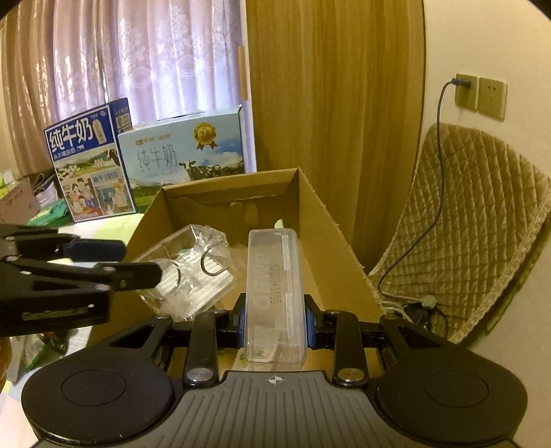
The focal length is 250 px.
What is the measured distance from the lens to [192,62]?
111.9 cm

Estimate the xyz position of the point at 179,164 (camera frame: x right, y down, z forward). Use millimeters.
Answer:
(-202, -157, 511)

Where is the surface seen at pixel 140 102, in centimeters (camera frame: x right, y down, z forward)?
(-77.6, -78.9, 119.9)

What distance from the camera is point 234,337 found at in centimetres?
9.3

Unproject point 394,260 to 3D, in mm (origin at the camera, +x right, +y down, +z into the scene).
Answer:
(378, 70, 748)

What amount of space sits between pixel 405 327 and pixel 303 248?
347 mm

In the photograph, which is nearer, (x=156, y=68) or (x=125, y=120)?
(x=125, y=120)

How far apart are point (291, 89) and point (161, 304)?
1.915 ft

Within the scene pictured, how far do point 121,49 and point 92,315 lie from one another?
63.88 inches

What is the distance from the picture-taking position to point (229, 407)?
0.046 metres

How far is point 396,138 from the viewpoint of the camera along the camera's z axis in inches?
26.27

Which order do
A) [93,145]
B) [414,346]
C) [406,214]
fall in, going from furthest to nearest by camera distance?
[406,214] → [93,145] → [414,346]

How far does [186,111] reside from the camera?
127.3 centimetres

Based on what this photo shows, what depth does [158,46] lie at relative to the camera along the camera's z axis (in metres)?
1.030

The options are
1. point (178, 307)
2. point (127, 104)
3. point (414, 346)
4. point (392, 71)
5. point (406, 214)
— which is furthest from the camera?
point (406, 214)

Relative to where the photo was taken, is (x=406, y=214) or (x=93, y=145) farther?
(x=406, y=214)

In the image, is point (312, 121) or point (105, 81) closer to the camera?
point (312, 121)

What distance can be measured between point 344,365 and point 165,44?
1.594 meters

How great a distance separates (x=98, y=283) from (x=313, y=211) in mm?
254

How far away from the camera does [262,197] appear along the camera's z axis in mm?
387

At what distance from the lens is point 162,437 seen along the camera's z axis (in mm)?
35

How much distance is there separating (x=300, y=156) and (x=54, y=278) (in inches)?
25.76

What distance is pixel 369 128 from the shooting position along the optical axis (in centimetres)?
64.4
